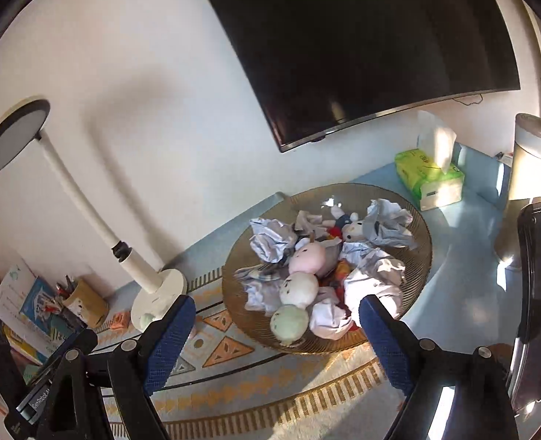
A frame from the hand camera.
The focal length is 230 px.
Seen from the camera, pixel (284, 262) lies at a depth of 28.3 centimeters.
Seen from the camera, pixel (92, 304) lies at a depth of 42.8 centimeters.
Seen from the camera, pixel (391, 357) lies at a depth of 6.5 centimeters.
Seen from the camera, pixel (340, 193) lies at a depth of 35.3 centimeters.
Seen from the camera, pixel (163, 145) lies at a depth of 37.2 centimeters.
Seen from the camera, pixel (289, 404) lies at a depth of 19.2 centimeters.
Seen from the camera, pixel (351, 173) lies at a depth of 48.1 centimeters.
